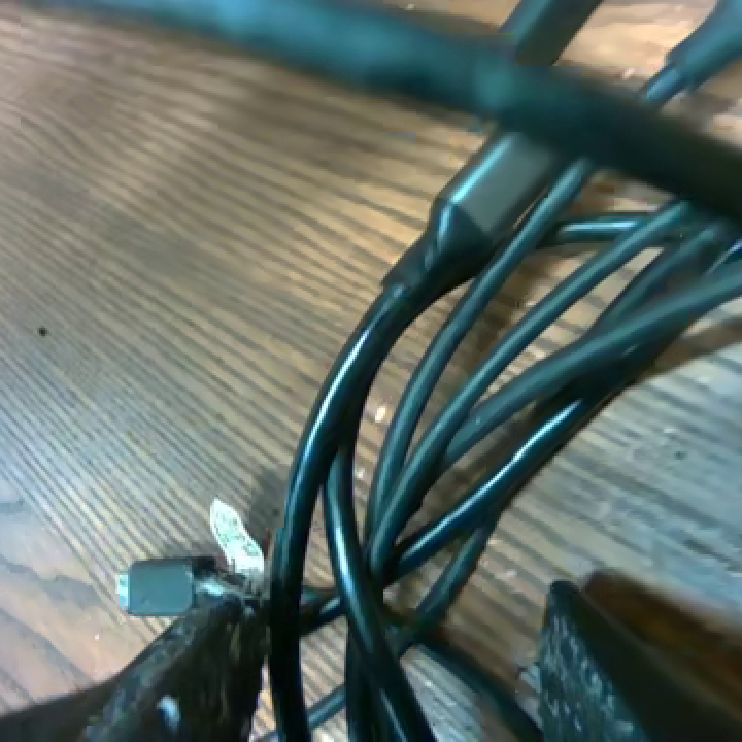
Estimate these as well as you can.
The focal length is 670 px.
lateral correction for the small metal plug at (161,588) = Left by 2 in.
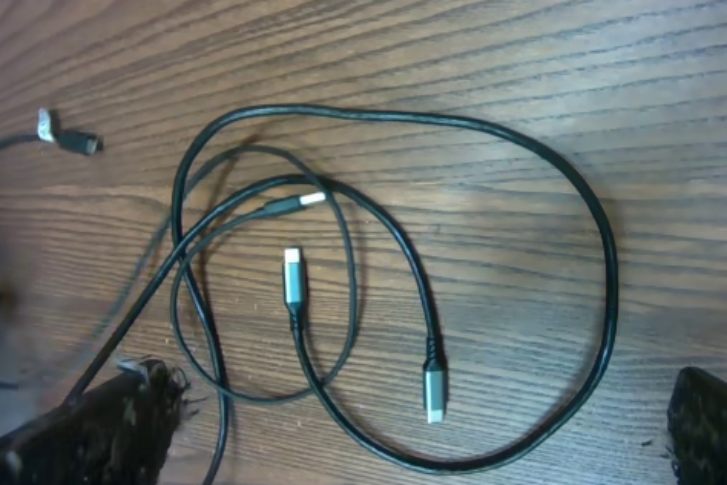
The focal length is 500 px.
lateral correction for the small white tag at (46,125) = Left by 9 in.
